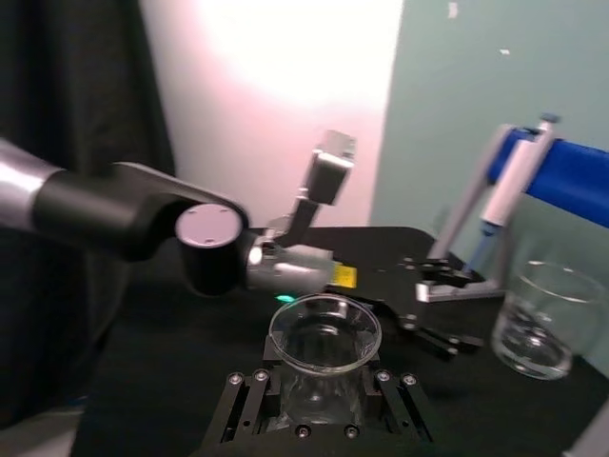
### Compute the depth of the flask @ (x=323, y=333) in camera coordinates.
~16.4 cm

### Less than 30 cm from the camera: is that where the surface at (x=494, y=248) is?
no

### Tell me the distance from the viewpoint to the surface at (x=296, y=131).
~102.0 cm

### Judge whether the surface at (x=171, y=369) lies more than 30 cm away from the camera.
yes

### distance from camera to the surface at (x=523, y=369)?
~45.3 cm

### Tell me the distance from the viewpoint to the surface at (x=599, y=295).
~42.2 cm

